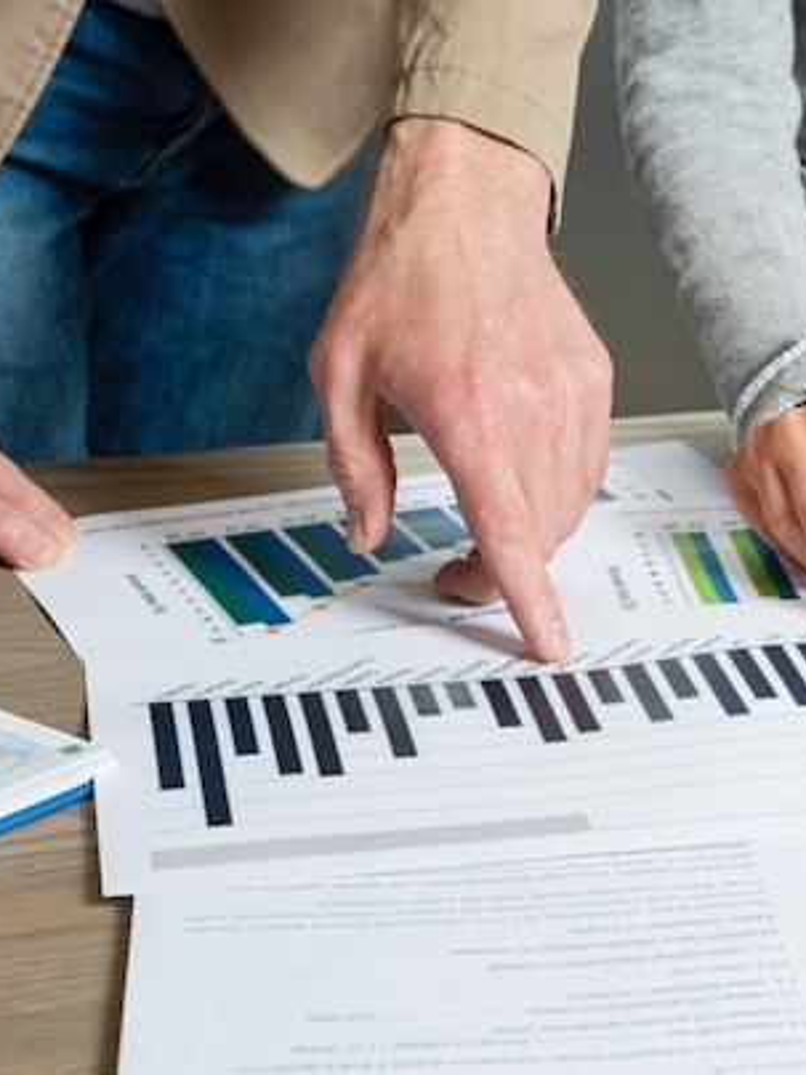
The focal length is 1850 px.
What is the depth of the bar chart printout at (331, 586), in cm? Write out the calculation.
Endpoints: (29, 591), (728, 499)
Actual size ≈ 36.8 cm
Size in the image = sqrt((728 - 29)^2 + (591 - 499)^2) = 705 px
Depth = focal length * actual size / size in the image = 1850 * 36.8 / 705 = 96.6 cm
